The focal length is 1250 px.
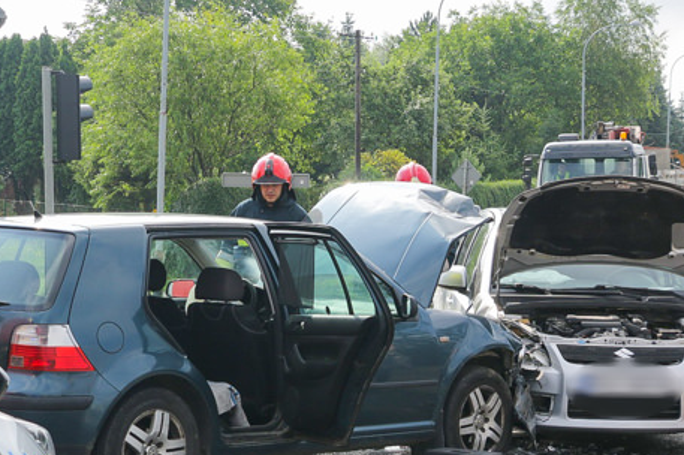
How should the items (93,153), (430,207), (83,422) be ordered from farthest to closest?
(93,153), (430,207), (83,422)

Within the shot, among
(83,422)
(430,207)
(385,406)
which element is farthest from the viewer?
(430,207)

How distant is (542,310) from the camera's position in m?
9.55

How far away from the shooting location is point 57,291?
21.0ft

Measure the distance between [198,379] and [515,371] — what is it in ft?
8.86

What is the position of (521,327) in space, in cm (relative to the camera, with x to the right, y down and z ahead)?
(132, 73, 920)

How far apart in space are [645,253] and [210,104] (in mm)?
35708

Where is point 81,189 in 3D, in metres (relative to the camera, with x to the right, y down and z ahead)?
(-13.41, -1.96, 64.48)

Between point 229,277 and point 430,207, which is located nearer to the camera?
point 229,277

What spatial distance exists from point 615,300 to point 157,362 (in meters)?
4.31

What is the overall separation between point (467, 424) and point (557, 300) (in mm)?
1864

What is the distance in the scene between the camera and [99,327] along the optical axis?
6421 mm

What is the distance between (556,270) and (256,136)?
36627 mm

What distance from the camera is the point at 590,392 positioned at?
8645 mm

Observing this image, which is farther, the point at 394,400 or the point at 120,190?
the point at 120,190

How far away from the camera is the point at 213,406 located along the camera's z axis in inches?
269

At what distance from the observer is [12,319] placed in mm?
6312

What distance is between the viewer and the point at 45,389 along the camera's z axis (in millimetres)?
6199

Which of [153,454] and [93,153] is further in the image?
[93,153]

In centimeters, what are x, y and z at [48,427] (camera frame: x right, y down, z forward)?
(-145, 99, 615)

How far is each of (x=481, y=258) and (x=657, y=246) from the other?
147 cm

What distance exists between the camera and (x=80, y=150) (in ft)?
41.1

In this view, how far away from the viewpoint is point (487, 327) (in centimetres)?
831
